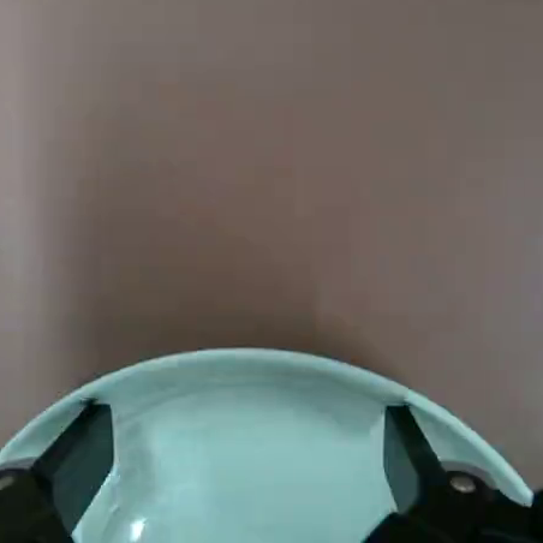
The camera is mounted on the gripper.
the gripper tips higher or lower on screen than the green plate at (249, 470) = higher
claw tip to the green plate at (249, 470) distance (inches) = 0.8
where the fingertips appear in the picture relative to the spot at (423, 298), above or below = below
